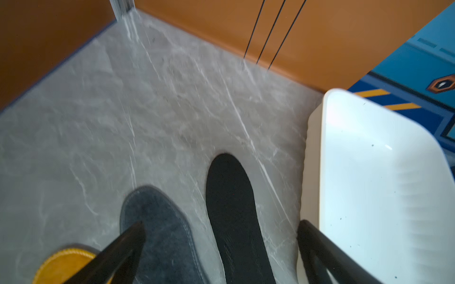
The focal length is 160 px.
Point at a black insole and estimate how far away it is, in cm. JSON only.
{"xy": [229, 196], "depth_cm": 25.8}
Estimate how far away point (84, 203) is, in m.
0.217
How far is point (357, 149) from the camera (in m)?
0.346
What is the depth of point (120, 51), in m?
0.335
